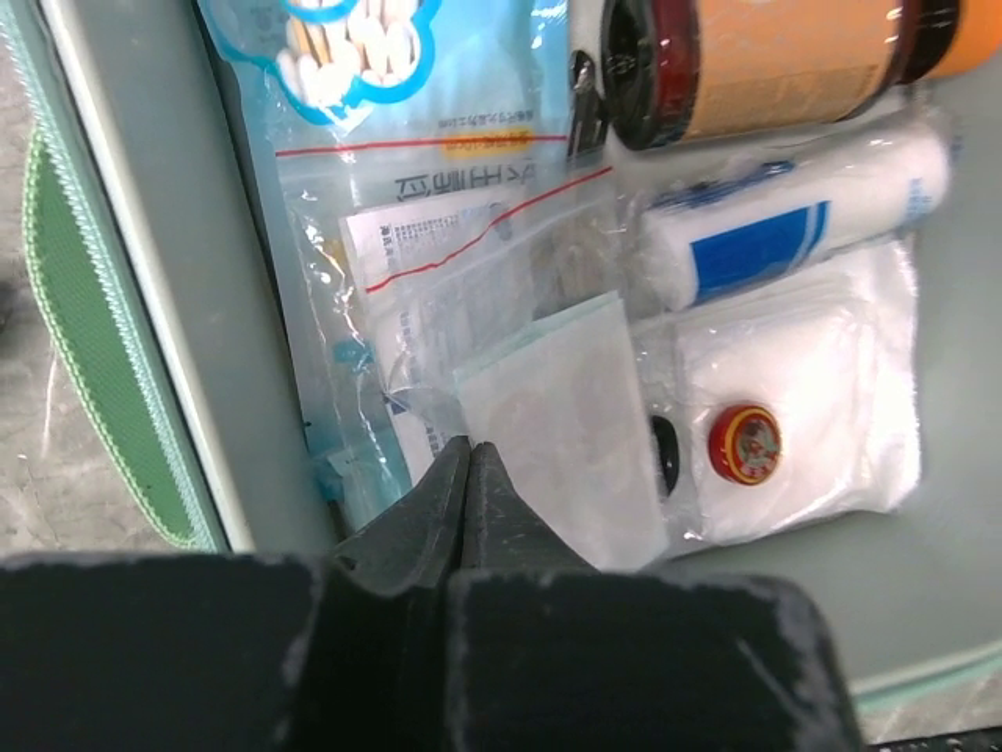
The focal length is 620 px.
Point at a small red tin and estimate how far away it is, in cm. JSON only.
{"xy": [744, 439], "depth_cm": 19.5}
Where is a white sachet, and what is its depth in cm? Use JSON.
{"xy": [564, 423], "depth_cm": 17.1}
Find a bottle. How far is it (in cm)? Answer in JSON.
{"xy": [752, 63], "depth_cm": 14.3}
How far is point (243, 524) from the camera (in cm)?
12.9
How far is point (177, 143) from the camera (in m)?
0.126
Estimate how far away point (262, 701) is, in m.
0.029
